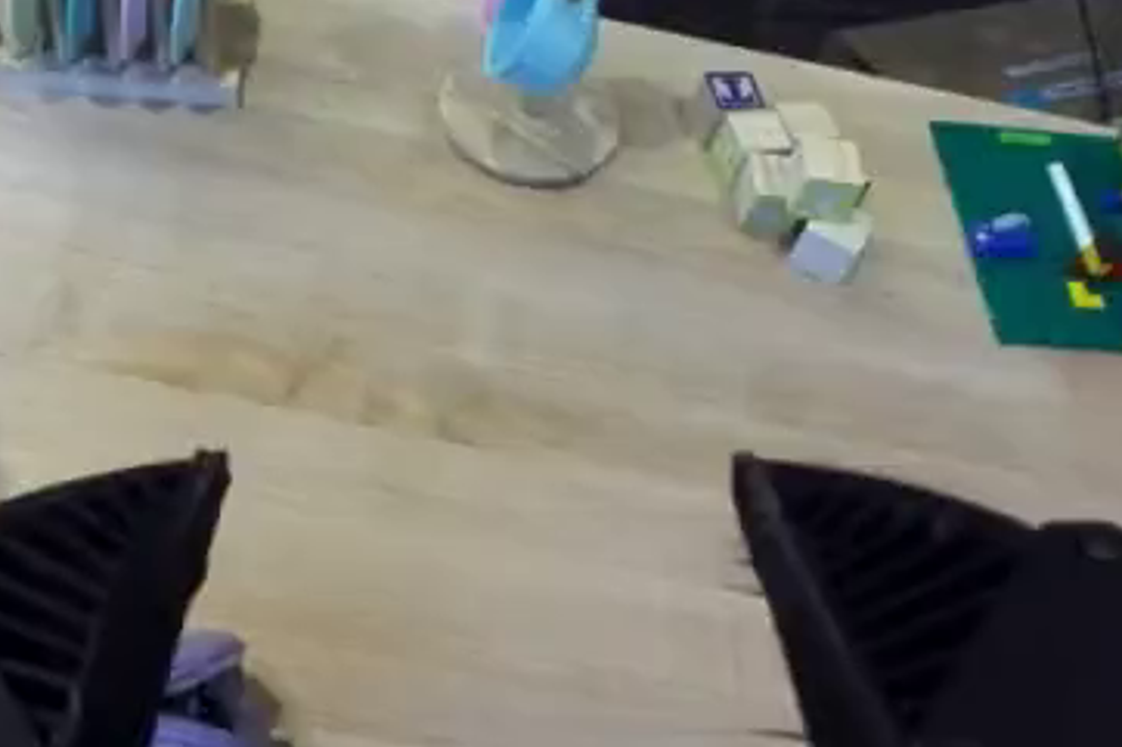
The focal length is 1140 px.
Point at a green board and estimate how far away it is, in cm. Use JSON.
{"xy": [996, 159], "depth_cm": 66.5}
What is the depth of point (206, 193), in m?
0.573
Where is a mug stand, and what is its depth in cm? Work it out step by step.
Location: (540, 141)
Edges: (441, 120), (617, 141)
Size in the image = sqrt((617 - 441)^2 + (141 - 120)^2) = 177 px
Actual size ≈ 9.7 cm
Depth = focal length * actual size / size in the image = 1140 * 9.7 / 177 = 62.5 cm
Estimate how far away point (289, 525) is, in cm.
48.2
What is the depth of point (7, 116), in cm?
58.2
